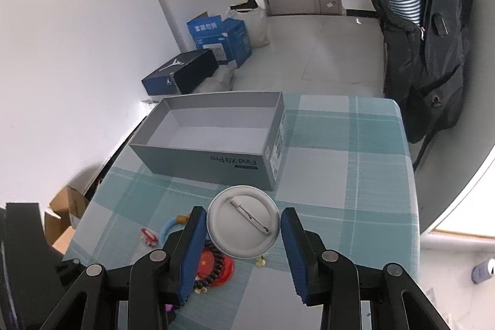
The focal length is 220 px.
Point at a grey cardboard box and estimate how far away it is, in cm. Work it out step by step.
Position in the image: (228, 138)
Edges: (201, 181), (213, 92)
Apparent size = √((213 - 201)² + (181 - 92)²) = 90 px
Real size ≈ 11.5 cm
Depth = focal length · real size / apparent size = 220 · 11.5 / 90 = 28.1 cm
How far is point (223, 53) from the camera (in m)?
1.31
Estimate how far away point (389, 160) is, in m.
0.22
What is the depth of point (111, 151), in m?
0.97
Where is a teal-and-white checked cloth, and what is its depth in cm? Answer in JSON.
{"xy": [346, 176], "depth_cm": 22.4}
